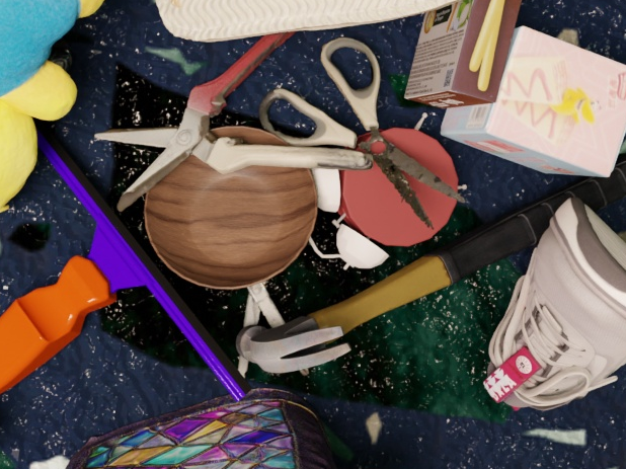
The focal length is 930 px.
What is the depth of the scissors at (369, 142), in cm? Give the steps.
Opposite edges: (321, 50), (464, 202)
True size across the line of sight ≈ 14.5 cm
Apparent size = √((464 - 321)² + (202 - 50)²) = 209 px
Depth = focal length · true size / apparent size = 930 · 14.5 / 209 = 64.5 cm
